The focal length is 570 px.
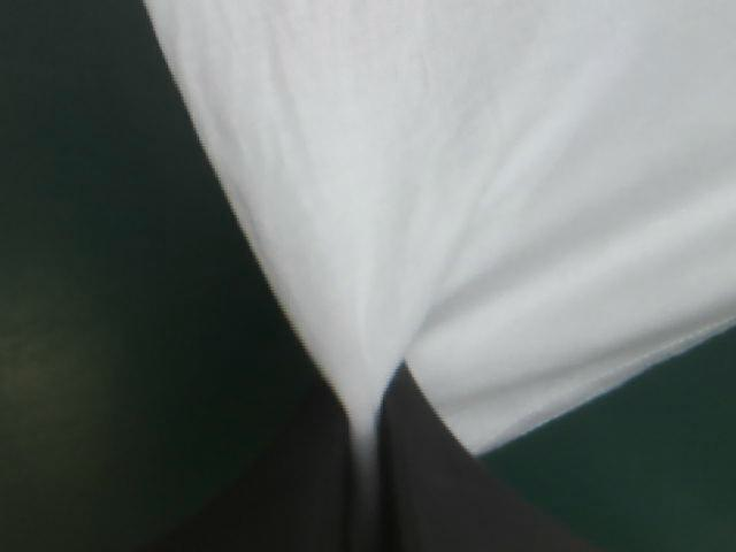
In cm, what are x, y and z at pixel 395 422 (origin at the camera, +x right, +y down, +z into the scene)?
(0.5, 2.7, 8.9)

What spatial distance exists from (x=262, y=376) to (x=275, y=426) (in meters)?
0.02

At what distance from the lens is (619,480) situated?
0.621 ft

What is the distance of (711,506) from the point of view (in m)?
0.20

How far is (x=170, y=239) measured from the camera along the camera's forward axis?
167mm

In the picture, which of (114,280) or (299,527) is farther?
(114,280)

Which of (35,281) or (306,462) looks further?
(35,281)

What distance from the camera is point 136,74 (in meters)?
0.16

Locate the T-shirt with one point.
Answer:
[460, 206]

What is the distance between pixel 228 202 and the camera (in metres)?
0.17

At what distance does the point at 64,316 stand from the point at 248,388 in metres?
0.06

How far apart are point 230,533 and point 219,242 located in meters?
0.12

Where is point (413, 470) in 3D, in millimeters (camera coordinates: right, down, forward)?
(7, 30, 76)

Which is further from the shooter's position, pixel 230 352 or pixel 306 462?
pixel 230 352

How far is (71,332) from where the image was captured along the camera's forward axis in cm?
16.6

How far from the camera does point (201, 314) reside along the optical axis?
0.560ft

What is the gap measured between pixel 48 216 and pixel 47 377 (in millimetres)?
46

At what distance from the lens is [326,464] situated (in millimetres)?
77
